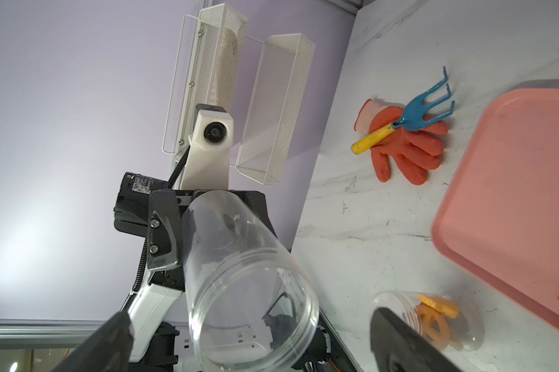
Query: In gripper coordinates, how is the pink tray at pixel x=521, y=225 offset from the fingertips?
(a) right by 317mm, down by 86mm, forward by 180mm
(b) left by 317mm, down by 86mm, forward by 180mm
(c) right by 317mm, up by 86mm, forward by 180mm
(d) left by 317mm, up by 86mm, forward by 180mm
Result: (a)
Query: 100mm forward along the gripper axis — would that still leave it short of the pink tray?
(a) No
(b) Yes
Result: (b)
